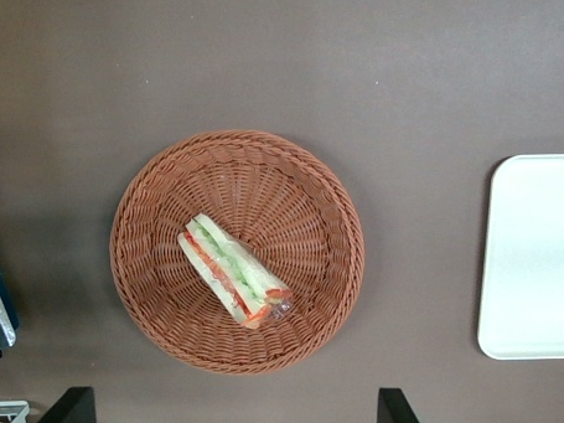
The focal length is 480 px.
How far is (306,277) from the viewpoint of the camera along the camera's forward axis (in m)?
0.599

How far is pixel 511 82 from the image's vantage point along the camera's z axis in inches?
22.33

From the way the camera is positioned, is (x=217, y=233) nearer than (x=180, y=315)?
Yes

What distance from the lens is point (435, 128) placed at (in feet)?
1.895

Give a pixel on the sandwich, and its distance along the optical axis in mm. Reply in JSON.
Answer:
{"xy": [237, 273], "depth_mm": 512}

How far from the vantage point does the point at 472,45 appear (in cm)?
56.1

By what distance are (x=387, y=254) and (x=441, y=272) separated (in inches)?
2.92

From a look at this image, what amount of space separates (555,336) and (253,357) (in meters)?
0.396

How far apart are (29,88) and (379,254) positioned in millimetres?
470

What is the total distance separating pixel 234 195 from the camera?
582mm

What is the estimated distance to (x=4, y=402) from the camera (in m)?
0.646

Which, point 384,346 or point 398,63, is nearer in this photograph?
point 398,63

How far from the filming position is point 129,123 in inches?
22.86

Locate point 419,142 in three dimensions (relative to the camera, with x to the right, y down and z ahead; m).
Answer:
(0.164, -0.082, 0.581)

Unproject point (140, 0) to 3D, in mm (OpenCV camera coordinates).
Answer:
(-161, -238, 557)

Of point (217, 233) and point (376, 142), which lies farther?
point (376, 142)

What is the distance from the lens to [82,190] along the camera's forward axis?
0.596m

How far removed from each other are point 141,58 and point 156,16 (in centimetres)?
5.0
